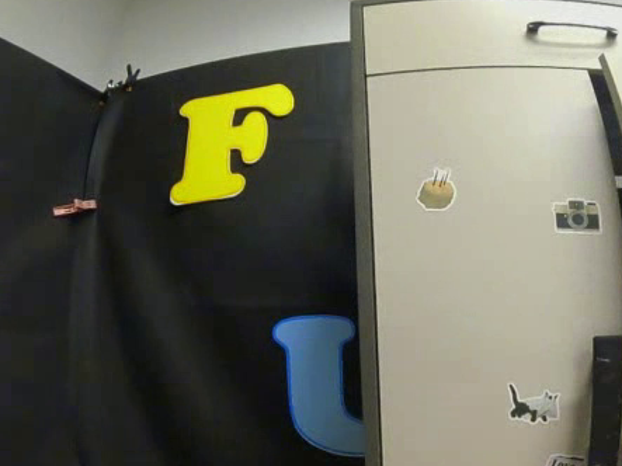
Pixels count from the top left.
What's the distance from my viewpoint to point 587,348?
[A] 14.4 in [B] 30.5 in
[A]
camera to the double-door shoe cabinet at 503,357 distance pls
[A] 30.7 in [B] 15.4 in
[B]
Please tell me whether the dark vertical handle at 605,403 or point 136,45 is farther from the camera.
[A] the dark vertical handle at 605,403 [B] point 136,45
[B]
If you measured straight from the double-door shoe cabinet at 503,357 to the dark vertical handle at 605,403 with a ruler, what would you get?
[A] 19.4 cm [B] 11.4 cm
[B]
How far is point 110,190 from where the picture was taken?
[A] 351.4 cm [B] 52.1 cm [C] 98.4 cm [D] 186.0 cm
[C]
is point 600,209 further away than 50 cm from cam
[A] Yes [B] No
[B]
